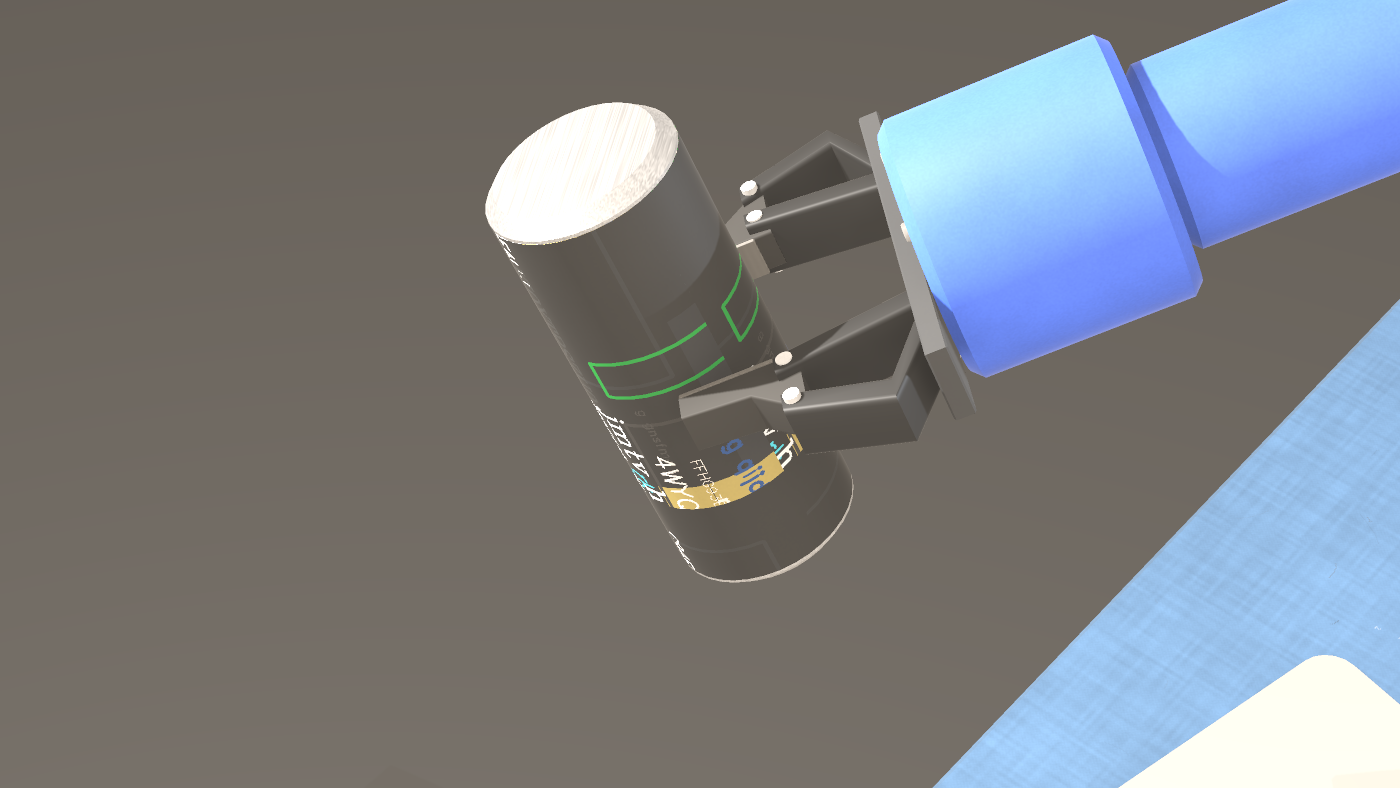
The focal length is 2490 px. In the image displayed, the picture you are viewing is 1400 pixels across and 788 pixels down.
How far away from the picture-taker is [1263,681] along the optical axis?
87.8cm

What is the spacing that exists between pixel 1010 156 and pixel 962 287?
3.4 cm

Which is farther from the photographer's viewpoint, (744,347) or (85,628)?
(85,628)

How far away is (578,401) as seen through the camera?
6.480 feet

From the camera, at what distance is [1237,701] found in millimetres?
872

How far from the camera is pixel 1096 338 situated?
6.588 ft

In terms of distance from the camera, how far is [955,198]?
618 mm

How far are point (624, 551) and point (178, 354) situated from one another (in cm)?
42.6

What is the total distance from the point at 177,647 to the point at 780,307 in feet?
1.844

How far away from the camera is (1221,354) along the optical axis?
6.535 feet

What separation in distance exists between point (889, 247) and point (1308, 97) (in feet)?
4.846

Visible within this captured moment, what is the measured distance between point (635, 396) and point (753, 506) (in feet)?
0.160

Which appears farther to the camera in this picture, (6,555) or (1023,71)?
(6,555)

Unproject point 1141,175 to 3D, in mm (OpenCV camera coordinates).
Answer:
(108, -53, 609)

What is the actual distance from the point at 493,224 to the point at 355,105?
1645mm

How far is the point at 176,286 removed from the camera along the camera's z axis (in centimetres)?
207.9

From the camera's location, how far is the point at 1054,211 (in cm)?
61.3

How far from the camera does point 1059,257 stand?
0.616 m

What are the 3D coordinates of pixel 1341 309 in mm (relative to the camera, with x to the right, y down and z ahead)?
(520, -69, 2023)

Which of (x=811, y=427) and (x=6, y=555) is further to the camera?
(x=6, y=555)

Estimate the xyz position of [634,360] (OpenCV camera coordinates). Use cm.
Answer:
(-1.7, -0.9, 63.5)
